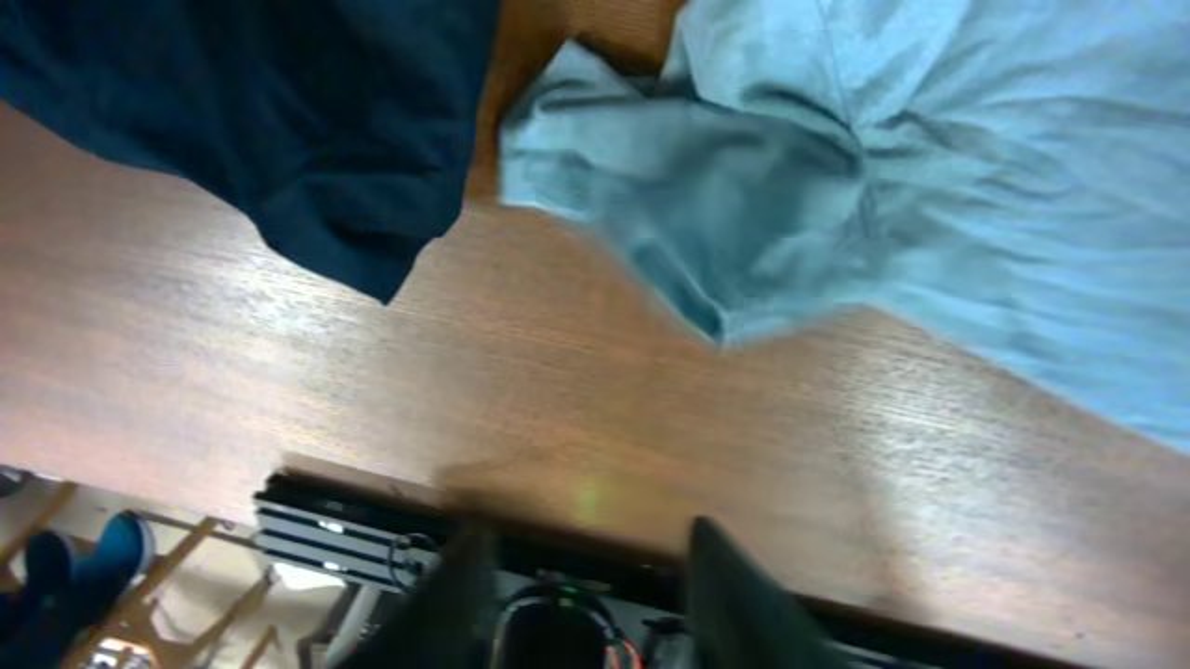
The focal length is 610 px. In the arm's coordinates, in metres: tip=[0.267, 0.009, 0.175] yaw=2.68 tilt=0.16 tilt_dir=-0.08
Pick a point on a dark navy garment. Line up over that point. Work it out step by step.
Dark navy garment: at (290, 101)
Going straight down, the gripper lands at: (664, 201)
Error right in the picture ≈ -0.128 m
Error up in the picture ≈ 0.044 m
Picture right, in the arm's axes = (cos(yaw), sin(yaw)) = (cos(2.68), sin(2.68)) = (-0.895, 0.445)
Picture up, in the arm's axes = (-sin(yaw), cos(yaw)) = (-0.445, -0.895)
Move = error right * picture right + error up * picture up = -0.128 * (-0.895, 0.445) + 0.044 * (-0.445, -0.895) = (0.095, -0.096) m
New position = tip + move = (0.267, 0.009) + (0.095, -0.096) = (0.362, -0.087) m
Distance to move = sqrt(0.095^2 + (-0.096)^2) = 0.135 m
Lined up before the move (within 0.02 m)? 0.135 >= 0.02, so no
